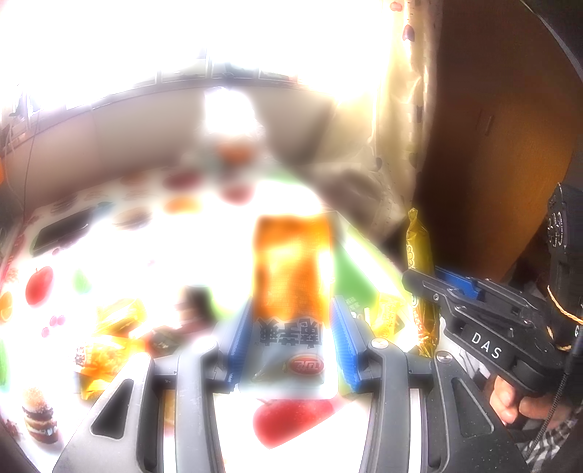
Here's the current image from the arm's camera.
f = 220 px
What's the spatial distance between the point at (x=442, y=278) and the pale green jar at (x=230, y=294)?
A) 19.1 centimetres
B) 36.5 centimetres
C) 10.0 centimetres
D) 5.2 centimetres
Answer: A) 19.1 centimetres
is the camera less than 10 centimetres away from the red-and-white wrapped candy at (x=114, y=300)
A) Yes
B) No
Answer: B) No
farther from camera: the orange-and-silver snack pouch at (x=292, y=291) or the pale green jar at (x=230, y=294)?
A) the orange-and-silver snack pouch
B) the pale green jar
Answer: B) the pale green jar
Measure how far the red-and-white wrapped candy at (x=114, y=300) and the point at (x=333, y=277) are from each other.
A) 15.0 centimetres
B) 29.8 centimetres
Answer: B) 29.8 centimetres
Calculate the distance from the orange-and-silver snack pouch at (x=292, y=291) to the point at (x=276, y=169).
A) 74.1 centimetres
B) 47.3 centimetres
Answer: B) 47.3 centimetres
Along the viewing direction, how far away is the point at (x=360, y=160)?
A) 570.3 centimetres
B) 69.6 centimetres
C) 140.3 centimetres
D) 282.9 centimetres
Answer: B) 69.6 centimetres
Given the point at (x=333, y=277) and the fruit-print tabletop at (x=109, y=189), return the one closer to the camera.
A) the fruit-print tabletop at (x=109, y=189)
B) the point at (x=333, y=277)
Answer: B) the point at (x=333, y=277)
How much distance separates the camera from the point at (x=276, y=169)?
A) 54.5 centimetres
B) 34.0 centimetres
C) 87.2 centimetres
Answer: A) 54.5 centimetres
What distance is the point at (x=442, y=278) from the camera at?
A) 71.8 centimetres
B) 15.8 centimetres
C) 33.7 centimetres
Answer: B) 15.8 centimetres
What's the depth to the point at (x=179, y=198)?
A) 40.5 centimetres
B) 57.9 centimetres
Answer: A) 40.5 centimetres
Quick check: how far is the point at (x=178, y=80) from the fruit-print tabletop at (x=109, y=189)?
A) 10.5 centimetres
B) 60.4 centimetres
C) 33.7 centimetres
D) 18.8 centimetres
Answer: C) 33.7 centimetres
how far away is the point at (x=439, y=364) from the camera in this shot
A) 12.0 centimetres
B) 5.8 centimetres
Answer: B) 5.8 centimetres
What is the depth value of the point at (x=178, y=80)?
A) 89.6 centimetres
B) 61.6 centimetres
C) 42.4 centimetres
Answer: C) 42.4 centimetres
